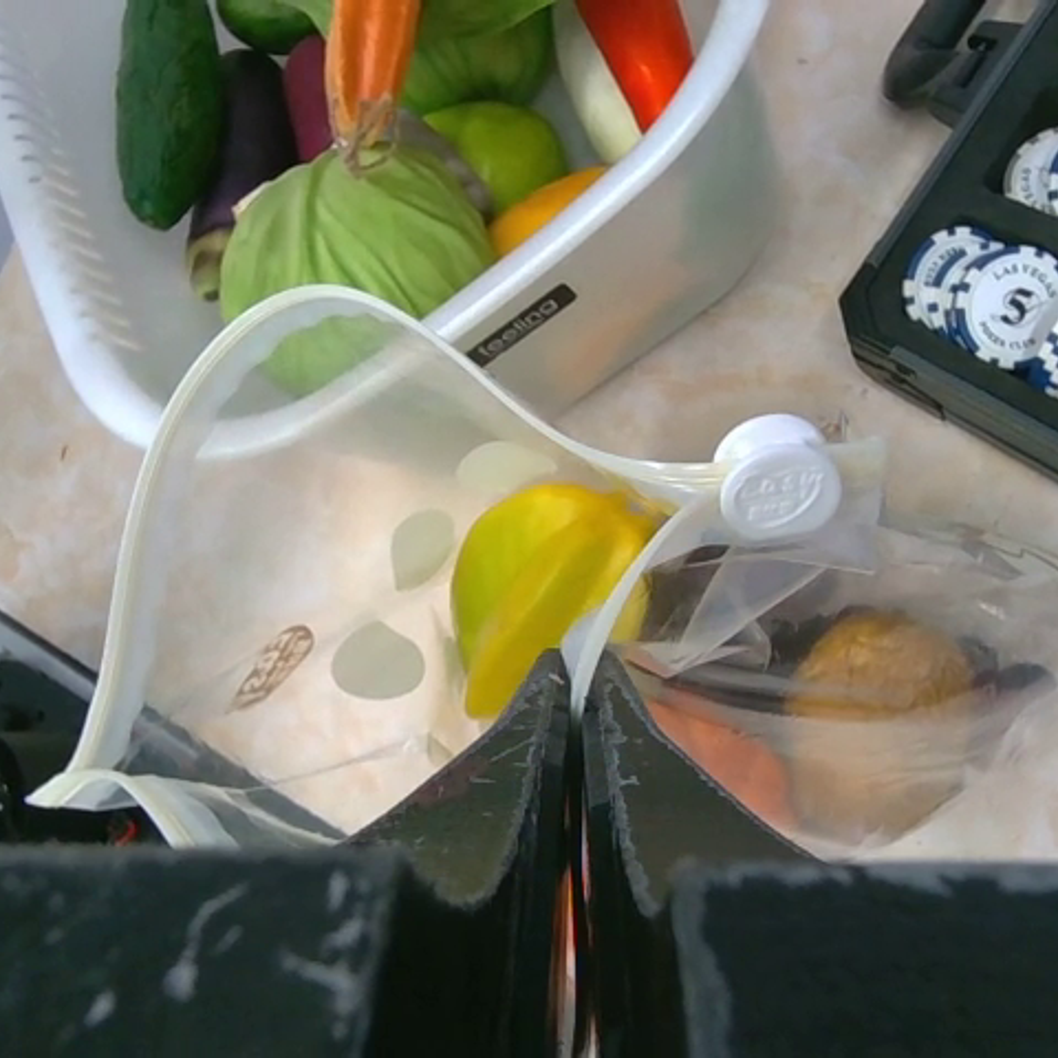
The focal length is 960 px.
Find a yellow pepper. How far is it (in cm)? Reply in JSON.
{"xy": [554, 541], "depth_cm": 27.3}
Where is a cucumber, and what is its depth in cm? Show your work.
Position in the image: (173, 54)
Opposite edges: (117, 114), (221, 114)
Apparent span = 221 − 117 = 104 px
Real span ≈ 4.4 cm
Depth = focal length × real span ÷ apparent span = 960 × 4.4 ÷ 104 = 40.6 cm
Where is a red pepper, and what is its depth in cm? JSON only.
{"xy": [660, 60], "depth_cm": 34.0}
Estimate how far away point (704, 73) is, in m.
0.263
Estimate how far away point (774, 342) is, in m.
0.397
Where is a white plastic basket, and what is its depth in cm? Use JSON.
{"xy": [653, 243], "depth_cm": 31.8}
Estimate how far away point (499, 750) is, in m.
0.101
